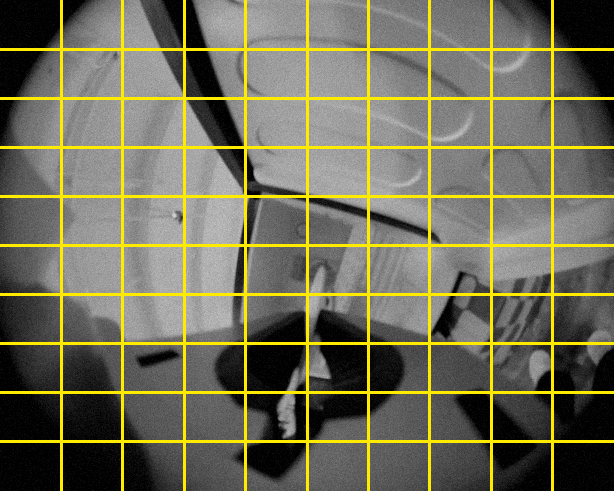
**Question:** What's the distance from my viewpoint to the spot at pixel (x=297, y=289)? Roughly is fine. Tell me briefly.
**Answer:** 46 cm.

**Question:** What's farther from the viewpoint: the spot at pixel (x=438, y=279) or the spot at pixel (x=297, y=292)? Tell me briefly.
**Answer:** The spot at pixel (x=297, y=292) is more distant.

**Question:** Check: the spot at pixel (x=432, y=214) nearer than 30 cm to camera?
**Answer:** Yep

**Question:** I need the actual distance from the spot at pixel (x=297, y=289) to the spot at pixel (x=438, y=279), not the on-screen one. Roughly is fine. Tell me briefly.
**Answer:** Roughly 39 cm in a straight line.

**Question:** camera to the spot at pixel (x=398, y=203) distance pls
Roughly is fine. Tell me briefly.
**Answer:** 14 cm, roughly.

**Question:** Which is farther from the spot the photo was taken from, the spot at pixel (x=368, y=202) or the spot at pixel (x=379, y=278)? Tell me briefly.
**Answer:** The spot at pixel (x=379, y=278) sits farther back.

